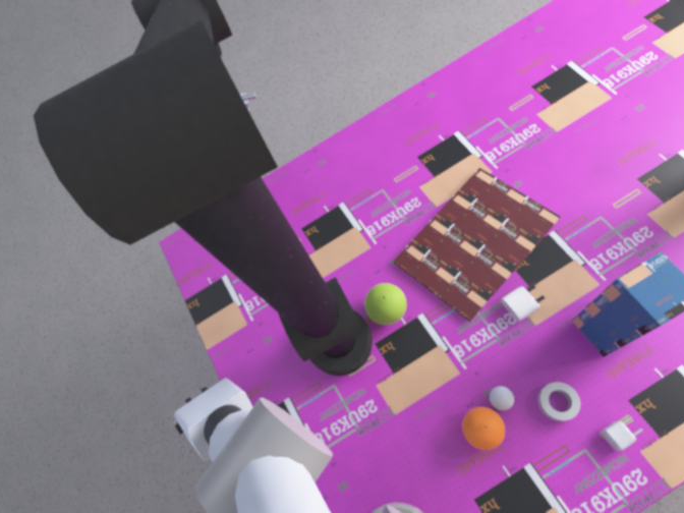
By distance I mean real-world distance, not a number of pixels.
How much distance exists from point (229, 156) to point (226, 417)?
0.37 metres

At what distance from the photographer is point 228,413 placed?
536mm

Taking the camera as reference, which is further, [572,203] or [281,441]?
[572,203]

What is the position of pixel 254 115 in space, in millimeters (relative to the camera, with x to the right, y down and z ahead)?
(-404, -651, 2111)

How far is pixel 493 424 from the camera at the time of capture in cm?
67.1

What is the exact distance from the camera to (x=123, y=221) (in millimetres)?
232

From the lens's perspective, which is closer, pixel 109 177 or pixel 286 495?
pixel 109 177

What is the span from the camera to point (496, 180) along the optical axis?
0.87 meters

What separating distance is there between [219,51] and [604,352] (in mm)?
723

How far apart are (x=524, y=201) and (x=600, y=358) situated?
289 millimetres

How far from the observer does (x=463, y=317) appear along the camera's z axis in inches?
31.10

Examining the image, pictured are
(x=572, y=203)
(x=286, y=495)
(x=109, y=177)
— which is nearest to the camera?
(x=109, y=177)

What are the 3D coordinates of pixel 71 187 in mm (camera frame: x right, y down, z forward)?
(-129, -33, 214)

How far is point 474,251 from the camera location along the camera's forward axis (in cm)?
82.0

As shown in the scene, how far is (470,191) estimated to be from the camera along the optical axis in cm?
86.6

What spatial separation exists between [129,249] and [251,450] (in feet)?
5.70

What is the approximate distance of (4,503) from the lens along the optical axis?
1.61 metres

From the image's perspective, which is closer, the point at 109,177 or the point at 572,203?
the point at 109,177

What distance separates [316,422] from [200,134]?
0.64 meters

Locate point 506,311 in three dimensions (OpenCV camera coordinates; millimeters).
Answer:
(273, 92, 782)

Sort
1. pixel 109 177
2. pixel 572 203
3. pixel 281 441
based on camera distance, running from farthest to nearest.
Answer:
pixel 572 203, pixel 281 441, pixel 109 177

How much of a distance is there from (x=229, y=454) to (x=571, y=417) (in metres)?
0.51

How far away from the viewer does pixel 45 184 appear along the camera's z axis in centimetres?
217.5
